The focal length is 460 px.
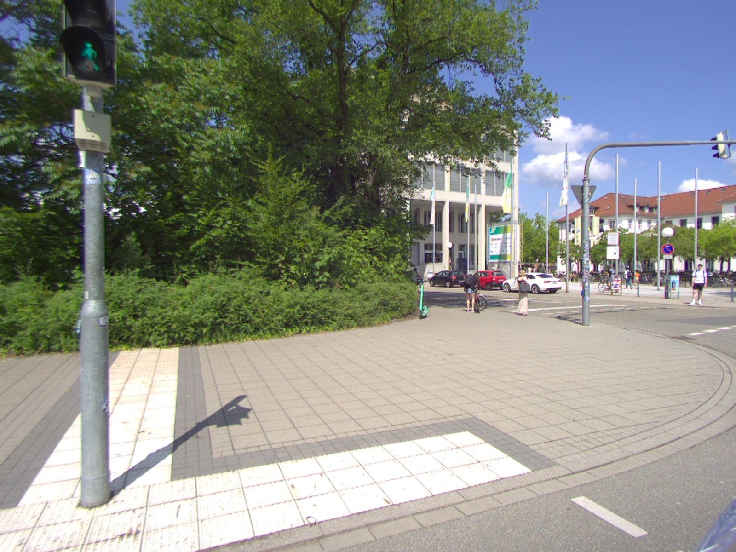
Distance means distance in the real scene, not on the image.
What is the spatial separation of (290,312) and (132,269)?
123 inches

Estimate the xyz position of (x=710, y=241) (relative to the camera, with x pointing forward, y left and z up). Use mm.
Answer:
(40251, -31063, 2964)

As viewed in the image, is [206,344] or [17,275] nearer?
[206,344]

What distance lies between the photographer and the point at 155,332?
8.31 m

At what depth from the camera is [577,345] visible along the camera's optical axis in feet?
29.7

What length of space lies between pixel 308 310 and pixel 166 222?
132 inches

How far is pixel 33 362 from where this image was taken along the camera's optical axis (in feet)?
22.7

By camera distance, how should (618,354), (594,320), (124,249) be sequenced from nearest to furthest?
(618,354), (124,249), (594,320)

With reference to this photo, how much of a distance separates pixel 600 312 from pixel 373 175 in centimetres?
1044

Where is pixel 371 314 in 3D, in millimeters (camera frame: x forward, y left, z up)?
(11871, -96, -970)

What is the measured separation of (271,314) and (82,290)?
3312 millimetres

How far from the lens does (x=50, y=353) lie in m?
7.50

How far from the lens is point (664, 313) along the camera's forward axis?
1579 cm

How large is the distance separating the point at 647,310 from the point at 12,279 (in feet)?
62.8

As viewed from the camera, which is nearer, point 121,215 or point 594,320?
point 121,215

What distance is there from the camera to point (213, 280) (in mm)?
9367

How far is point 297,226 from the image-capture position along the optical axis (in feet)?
36.0

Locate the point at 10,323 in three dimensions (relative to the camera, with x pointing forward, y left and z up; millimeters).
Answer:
(7625, 5793, -733)

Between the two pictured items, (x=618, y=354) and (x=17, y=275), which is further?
(x=17, y=275)

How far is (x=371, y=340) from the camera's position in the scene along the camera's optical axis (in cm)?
894

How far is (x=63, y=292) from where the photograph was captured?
28.2 feet

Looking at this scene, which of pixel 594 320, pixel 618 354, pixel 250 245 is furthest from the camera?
pixel 594 320

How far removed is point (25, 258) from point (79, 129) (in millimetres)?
7443
